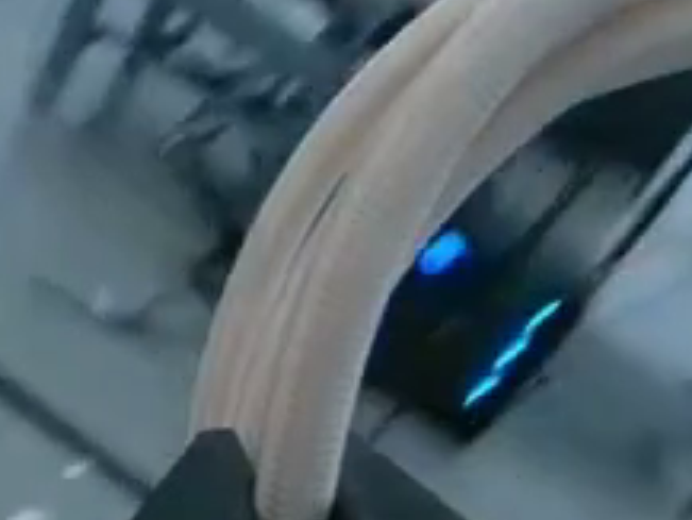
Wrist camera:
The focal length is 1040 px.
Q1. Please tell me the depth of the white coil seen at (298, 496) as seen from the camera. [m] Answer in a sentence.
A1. Relative to the camera, the white coil seen at (298, 496) sits at a depth of 0.088 m.

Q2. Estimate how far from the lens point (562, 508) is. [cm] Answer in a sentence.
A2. Seen from the camera, point (562, 508) lies at a depth of 281.8 cm.

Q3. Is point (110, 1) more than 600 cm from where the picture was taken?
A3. No.

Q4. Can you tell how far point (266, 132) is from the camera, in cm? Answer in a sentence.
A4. Point (266, 132) has a depth from the camera of 312.6 cm.

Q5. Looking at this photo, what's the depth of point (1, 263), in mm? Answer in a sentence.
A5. Looking through the camera, point (1, 263) is about 2287 mm away.

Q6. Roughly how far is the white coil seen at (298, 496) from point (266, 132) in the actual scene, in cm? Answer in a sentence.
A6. A string stretched from the white coil seen at (298, 496) to point (266, 132) would measure 307.4 cm.

